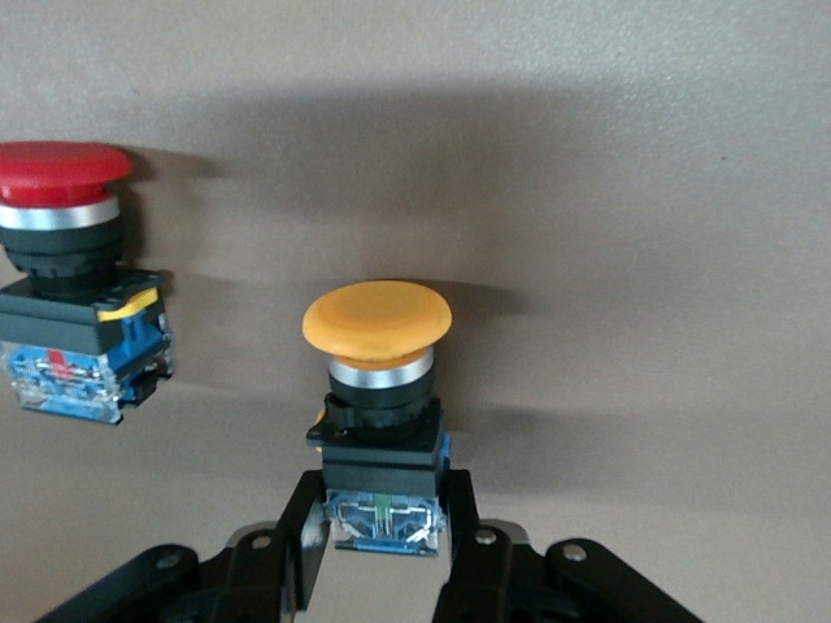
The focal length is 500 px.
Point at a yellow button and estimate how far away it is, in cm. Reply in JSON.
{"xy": [370, 321], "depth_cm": 13.0}
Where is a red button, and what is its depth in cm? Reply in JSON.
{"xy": [44, 174], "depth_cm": 12.8}
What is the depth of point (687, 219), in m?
0.133
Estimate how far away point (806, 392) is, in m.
0.146
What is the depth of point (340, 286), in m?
0.155
